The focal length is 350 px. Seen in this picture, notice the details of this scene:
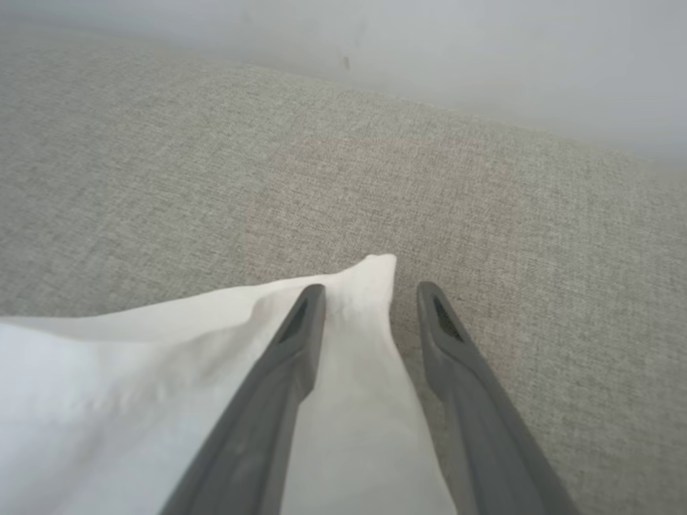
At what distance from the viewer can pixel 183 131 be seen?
16.2 cm

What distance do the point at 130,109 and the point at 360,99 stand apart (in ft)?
0.34

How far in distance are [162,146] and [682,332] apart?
20.1cm

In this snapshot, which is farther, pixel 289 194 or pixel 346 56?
pixel 346 56

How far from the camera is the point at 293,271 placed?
0.12m

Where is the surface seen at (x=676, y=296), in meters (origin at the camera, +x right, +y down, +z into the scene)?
(0.107, 0.012, 0.099)

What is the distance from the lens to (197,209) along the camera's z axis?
137 millimetres

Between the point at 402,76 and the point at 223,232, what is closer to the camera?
the point at 223,232

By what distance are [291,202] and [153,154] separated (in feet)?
0.21

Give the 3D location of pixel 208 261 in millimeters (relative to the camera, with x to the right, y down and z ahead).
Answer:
(-44, 2, 123)

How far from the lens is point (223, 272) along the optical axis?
121 millimetres

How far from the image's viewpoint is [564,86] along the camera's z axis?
0.799 ft

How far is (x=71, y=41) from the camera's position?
21.9cm

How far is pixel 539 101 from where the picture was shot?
0.26 m

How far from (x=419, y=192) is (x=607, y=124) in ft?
0.72

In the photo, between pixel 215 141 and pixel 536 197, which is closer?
pixel 536 197

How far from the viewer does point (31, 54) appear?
21.6 cm

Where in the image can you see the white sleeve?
(68, 400)
